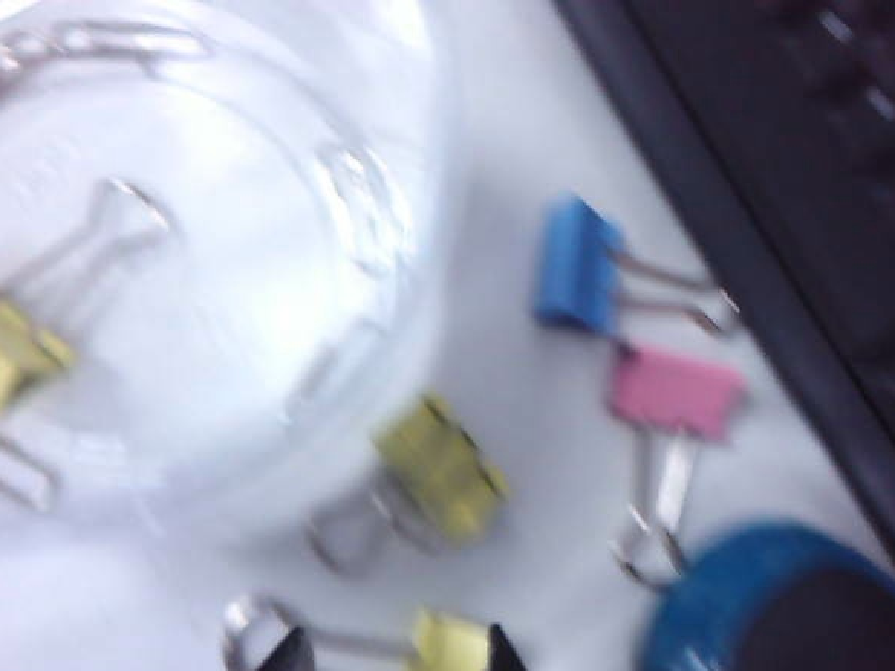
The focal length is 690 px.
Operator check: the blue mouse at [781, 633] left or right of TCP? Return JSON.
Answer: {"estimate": "right"}
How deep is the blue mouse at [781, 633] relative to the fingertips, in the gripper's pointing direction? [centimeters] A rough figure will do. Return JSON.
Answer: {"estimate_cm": 2}
